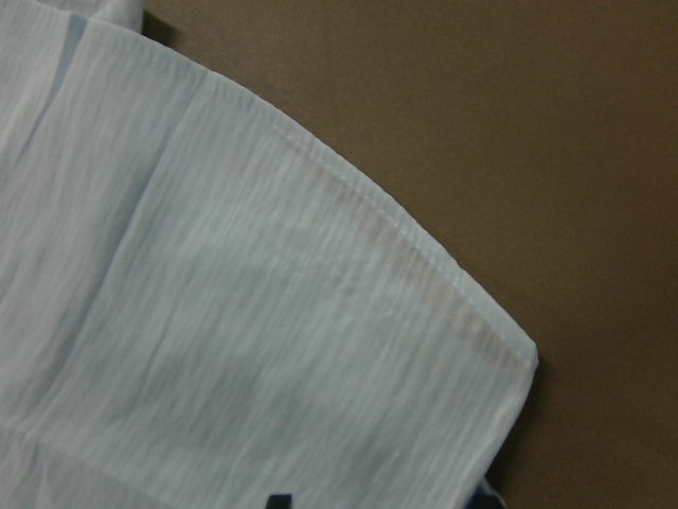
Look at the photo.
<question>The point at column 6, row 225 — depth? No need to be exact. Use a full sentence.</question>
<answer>The distance between the lens and the point at column 6, row 225 is 21 cm.</answer>
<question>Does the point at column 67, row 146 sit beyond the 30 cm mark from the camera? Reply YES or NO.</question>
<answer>NO</answer>
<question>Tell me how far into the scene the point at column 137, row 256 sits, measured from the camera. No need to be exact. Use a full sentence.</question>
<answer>The point at column 137, row 256 appears at a camera distance of 19 cm.</answer>
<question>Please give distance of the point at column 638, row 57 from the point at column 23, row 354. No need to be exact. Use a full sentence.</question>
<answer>The point at column 638, row 57 and the point at column 23, row 354 sit about 25 cm from each other.</answer>
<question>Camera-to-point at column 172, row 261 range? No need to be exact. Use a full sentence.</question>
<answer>Measured from the camera, the point at column 172, row 261 is 19 cm away.</answer>
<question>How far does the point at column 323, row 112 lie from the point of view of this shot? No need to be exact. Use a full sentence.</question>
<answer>As far as I can tell, the point at column 323, row 112 is 19 cm from the camera.</answer>
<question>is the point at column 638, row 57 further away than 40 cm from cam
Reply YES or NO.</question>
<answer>NO</answer>
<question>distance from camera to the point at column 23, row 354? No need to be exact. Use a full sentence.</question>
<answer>The estimated depth of the point at column 23, row 354 from the camera is 20 cm.</answer>
